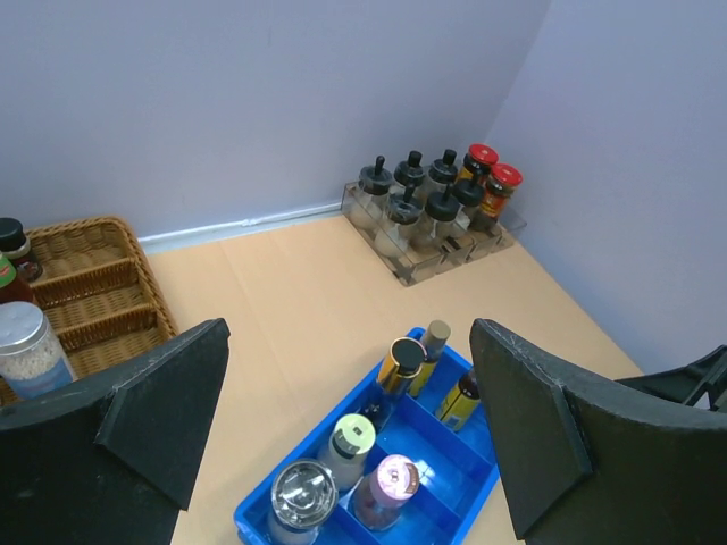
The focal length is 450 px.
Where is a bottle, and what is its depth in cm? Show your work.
Position in the image: (460, 402)
Edge pixels: (450, 390), (474, 408)
Apparent size = sqrt((474 - 450)^2 + (408 - 390)^2) = 30 px
Actual size ≈ 3.9 cm
Distance from the camera = focal length * actual size / apparent size = 450 * 3.9 / 30 = 58.5 cm
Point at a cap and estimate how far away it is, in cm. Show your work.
Position in the image: (14, 237)
Edge pixels: (13, 218), (13, 250)
Apparent size = 250 - 218 = 32 px
Actual size ≈ 4.2 cm
Distance from the camera = focal length * actual size / apparent size = 450 * 4.2 / 32 = 59.1 cm
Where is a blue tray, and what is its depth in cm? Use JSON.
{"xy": [456, 462], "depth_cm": 60.1}
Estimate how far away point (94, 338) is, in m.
0.589
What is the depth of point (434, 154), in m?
0.967
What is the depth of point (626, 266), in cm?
81.0
